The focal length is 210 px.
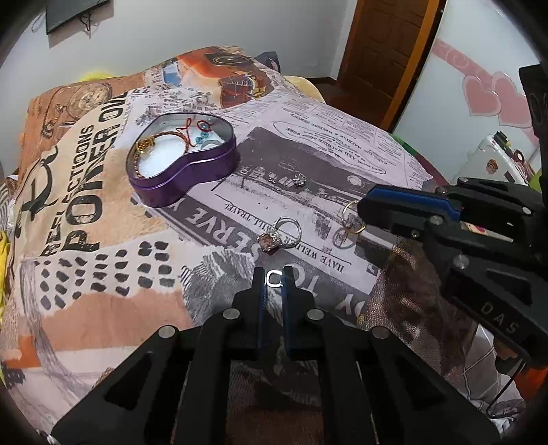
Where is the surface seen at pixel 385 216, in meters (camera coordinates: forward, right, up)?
(0.101, 0.059, 0.002)

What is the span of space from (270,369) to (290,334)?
1.64 inches

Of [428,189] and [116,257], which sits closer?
[116,257]

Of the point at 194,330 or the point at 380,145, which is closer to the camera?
the point at 194,330

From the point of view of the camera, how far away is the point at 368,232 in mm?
145

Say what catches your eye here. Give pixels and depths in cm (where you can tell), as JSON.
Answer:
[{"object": "pink stone", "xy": [267, 242], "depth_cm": 13.9}, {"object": "small silver earring", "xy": [300, 180], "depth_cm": 17.6}, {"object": "purple heart-shaped tin", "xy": [182, 171], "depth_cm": 15.1}, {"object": "gold ring", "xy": [349, 217]}, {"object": "small silver square ring", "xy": [274, 278]}, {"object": "printed blanket", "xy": [86, 219]}]

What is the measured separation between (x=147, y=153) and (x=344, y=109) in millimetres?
1744

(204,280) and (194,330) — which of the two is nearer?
(194,330)

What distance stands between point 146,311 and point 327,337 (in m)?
0.104

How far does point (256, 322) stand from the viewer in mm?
75

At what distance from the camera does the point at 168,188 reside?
5.89 inches

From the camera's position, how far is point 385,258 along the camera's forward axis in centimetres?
13.2

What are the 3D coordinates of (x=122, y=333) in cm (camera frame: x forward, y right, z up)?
(8.2, -8.5, -6.3)

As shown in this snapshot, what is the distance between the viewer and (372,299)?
4.68 inches

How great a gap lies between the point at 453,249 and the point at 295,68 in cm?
198.4

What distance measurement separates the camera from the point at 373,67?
131.2cm

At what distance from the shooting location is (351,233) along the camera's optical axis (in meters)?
0.146

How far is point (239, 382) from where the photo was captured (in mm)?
86
